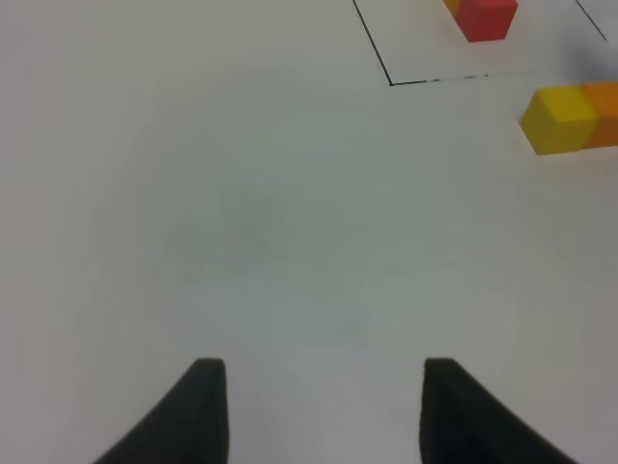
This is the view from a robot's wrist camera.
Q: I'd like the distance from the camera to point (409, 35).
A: Estimated at 59.3cm.
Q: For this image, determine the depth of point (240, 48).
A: About 55.9cm.
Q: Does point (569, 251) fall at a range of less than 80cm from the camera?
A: yep
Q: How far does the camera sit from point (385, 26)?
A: I'd say 60.0cm.
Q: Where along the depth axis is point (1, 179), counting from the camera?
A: I'd estimate 43.6cm.
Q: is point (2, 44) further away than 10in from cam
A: yep
